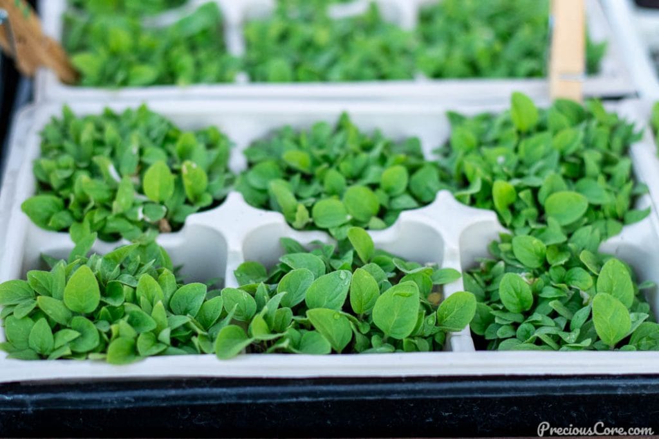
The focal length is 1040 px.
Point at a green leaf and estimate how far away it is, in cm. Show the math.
Location: (397, 310)
Opposite edges: (388, 335), (408, 281)
Span in the image = sqrt((408 - 388)**2 + (335 - 281)**2) = 58 px
True span ~ 1.5 cm
Depth = focal length * true span / span in the image = 1040 * 1.5 / 58 = 26.9 cm
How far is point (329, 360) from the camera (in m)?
0.26
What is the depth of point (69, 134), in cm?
34.1
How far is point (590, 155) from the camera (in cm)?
32.6
